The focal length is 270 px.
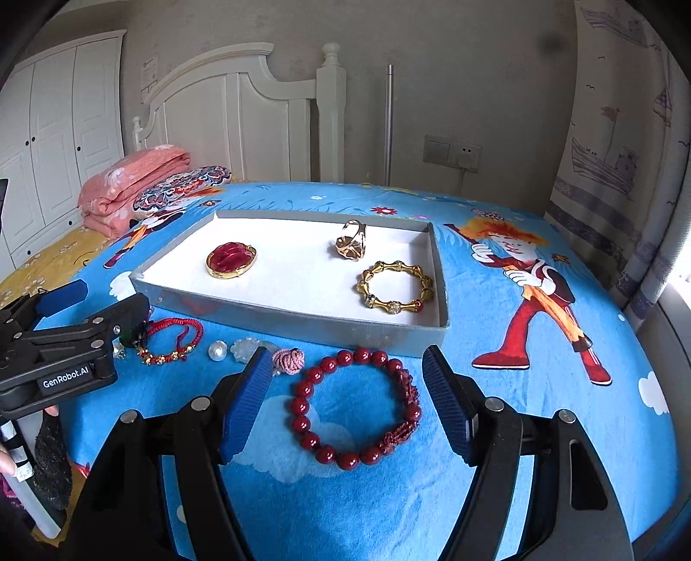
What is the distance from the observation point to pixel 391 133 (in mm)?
661

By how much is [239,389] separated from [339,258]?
0.21m

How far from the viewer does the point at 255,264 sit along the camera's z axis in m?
0.27

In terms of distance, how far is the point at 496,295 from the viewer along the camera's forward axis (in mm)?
237

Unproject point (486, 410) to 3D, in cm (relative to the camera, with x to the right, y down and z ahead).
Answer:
(4.3, 3.8, 6.7)

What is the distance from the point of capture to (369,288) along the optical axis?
0.23 m

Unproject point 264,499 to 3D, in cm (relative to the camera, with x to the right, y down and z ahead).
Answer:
(-4.3, 11.1, 10.0)

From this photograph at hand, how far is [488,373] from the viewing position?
0.16 meters

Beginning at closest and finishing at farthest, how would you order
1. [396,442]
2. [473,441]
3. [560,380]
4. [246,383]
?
[473,441]
[246,383]
[396,442]
[560,380]

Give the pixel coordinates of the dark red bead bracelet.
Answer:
(356, 408)

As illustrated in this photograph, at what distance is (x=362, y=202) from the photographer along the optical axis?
437 millimetres

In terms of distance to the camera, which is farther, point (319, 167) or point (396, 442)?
point (319, 167)

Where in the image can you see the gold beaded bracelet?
(395,287)

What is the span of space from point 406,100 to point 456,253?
626 mm

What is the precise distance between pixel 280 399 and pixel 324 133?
0.82 meters

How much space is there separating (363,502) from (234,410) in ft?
0.29

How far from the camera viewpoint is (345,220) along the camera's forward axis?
0.31 meters

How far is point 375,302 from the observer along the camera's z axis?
21.5 cm

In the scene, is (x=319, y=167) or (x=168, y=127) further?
(x=168, y=127)
